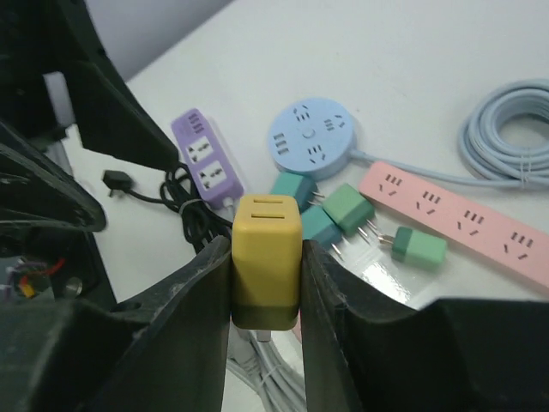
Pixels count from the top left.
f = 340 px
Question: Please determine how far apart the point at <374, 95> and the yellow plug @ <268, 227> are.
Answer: 381 mm

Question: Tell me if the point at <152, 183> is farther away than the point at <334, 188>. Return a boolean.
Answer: True

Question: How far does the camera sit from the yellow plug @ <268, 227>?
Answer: 119 mm

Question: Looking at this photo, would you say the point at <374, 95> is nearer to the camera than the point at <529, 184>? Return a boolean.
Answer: False

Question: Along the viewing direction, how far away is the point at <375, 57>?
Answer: 467 mm

